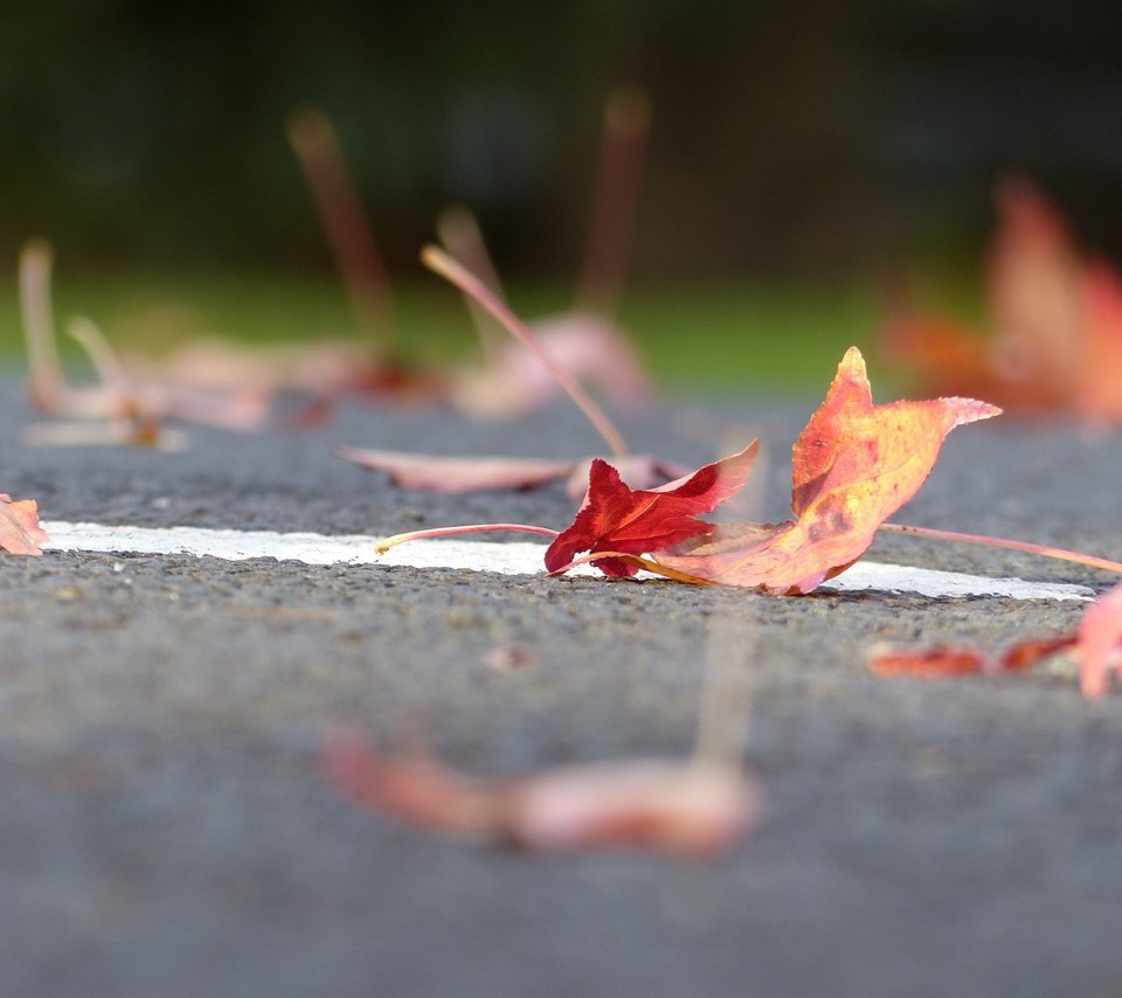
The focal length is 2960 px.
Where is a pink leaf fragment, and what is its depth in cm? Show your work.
Position in the image: (554, 803)
Edge pixels: (330, 778), (754, 817)
Apparent size = √((754 − 330)² + (817 − 778)²) = 426 px
True size ≈ 6.3 cm
Distance = focal length × true size / apparent size = 2960 × 6.3 / 426 = 43.8 cm
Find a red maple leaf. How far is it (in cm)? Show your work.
Position in the image: (646, 513)
Edge pixels: (546, 553), (754, 462)
Apparent size = √((754 − 546)² + (553 − 462)²) = 227 px
True size ≈ 4.6 cm
Distance = focal length × true size / apparent size = 2960 × 4.6 / 227 = 60.0 cm
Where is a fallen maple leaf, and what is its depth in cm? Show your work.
Position in the image: (823, 498)
Edge pixels: (553, 568), (998, 410)
Apparent size = √((998 − 553)² + (568 − 410)²) = 472 px
True size ≈ 9.3 cm
Distance = focal length × true size / apparent size = 2960 × 9.3 / 472 = 58.3 cm
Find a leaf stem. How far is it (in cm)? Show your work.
Position in the image: (526, 339)
Edge pixels: (430, 245), (627, 454)
Apparent size = √((627 − 430)² + (454 − 245)²) = 287 px
True size ≈ 6.2 cm
Distance = focal length × true size / apparent size = 2960 × 6.2 / 287 = 63.9 cm
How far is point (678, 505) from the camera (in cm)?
59.3
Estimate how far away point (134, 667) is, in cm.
49.4
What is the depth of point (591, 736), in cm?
46.9
